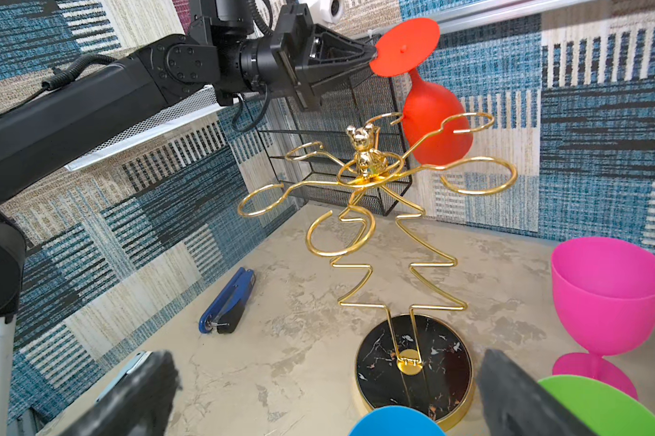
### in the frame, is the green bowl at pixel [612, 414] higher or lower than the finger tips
Lower.

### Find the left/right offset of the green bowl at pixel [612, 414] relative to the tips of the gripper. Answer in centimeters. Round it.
20 centimeters right.

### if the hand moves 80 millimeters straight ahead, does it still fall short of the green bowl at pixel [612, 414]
nope

